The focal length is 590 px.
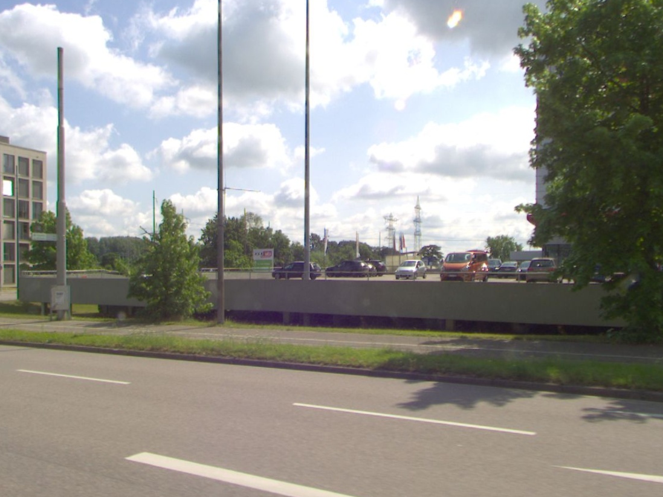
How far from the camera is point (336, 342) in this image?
13967mm

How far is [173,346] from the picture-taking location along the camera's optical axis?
12.8m

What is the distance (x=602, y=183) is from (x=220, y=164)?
1098 cm

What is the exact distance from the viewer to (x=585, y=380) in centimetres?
867

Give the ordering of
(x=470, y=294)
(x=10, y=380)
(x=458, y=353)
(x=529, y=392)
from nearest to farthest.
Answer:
(x=529, y=392)
(x=10, y=380)
(x=458, y=353)
(x=470, y=294)

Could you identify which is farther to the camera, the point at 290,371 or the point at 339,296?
the point at 339,296

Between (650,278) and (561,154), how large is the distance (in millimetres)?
3109

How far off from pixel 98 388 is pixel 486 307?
14.4 meters

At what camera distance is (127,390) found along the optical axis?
8.44 meters

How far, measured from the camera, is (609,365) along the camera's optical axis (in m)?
9.47

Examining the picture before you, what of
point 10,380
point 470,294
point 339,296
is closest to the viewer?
point 10,380

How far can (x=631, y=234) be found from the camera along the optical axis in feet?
43.1

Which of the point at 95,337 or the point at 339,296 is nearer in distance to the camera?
the point at 95,337

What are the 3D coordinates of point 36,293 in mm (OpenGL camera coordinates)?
(-15873, -2313, -31114)

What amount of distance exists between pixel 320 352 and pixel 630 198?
6976 mm

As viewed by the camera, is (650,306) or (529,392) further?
(650,306)

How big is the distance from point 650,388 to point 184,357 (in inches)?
330

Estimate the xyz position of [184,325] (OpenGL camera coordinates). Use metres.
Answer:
(-4.78, -2.39, -18.85)

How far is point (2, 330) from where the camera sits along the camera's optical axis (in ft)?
56.9

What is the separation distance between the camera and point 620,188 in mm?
11760

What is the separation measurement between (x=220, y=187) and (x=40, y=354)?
770cm

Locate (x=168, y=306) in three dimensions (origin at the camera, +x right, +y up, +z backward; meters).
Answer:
(-5.71, -1.96, -20.40)

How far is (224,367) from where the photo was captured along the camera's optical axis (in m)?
11.1
